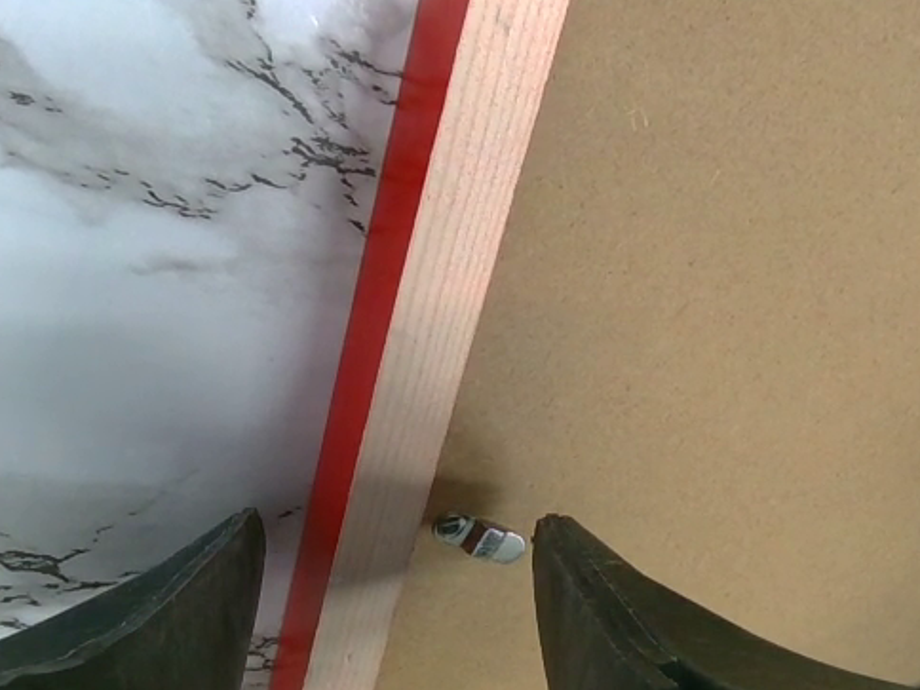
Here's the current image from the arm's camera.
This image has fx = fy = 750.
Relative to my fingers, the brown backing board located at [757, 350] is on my right.
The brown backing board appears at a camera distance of 7.1 inches.
